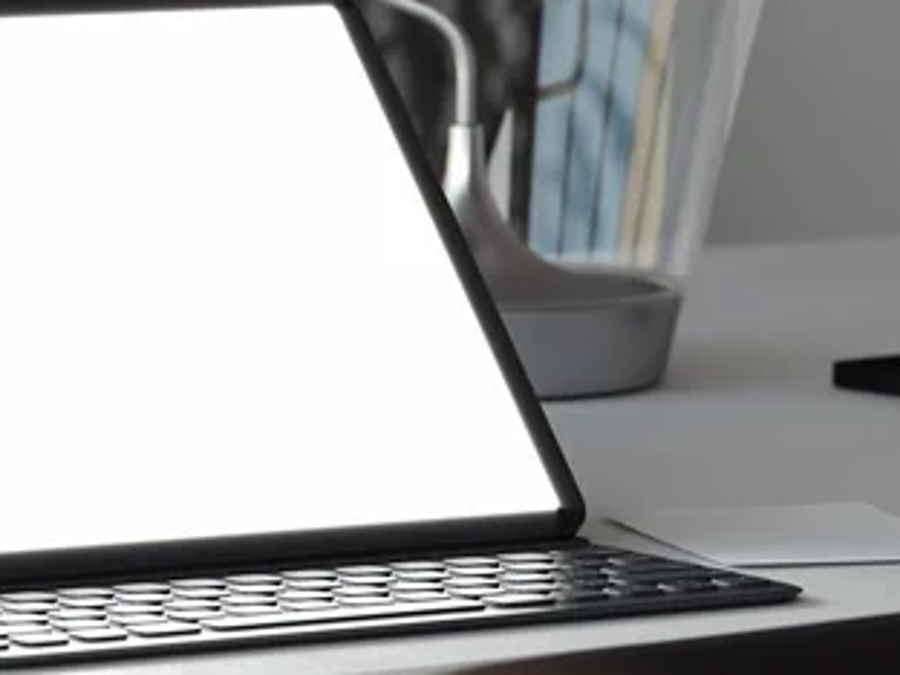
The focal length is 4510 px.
Give me the depth of the keyboard key at [341, 615]. [m] Digits only.
1.36
Estimate the actual length of the keyboard key at [341, 615]. [m] Digits only.
0.08
For this image, determine the depth of the lamp stand base plate. [m] Digits only.
1.80
How far from the camera would you say the tablet keyboard is, in m? Digits only.
1.38
